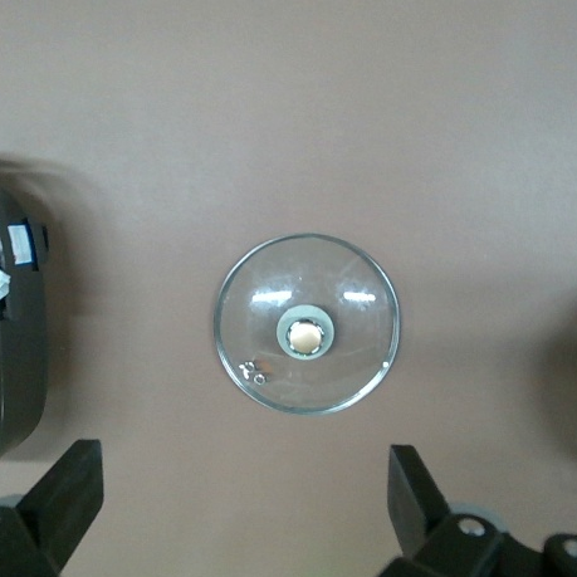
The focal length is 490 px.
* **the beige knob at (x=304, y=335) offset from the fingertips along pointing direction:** 16.3 inches
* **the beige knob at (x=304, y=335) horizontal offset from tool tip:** 1.7 inches to the right
